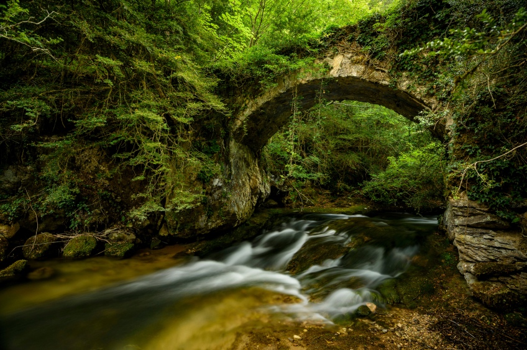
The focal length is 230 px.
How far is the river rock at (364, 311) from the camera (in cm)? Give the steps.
Edge pixels: (355, 312), (371, 312)
Physical size ≈ 21.7 cm
Apparent size = 371 - 355 = 16 px
Distance = focal length × physical size / apparent size = 230 × 21.7 / 16 = 311.9 cm
